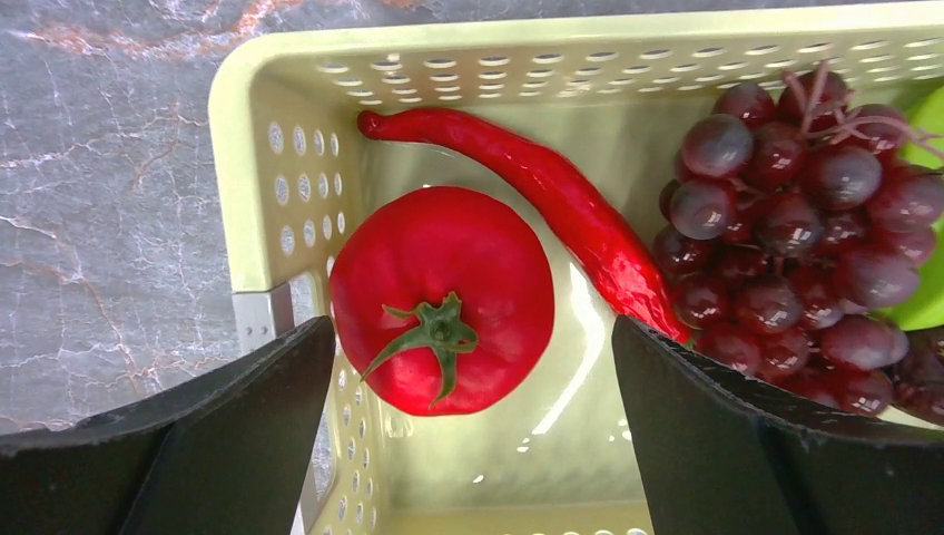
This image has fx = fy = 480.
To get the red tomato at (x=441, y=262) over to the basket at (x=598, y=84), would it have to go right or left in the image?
right
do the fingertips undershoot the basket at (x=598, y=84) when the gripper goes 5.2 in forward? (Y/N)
N.
